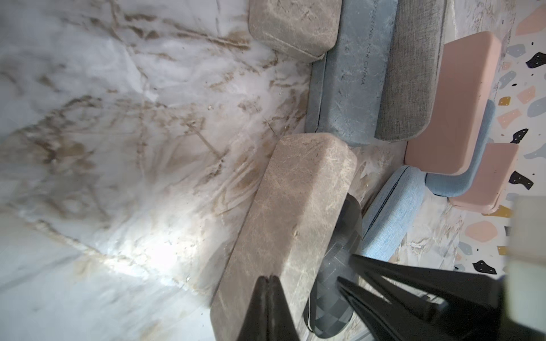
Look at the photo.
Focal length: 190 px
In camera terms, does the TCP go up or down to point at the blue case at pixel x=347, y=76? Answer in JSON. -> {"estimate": "up"}
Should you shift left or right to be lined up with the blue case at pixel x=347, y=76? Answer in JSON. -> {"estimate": "right"}
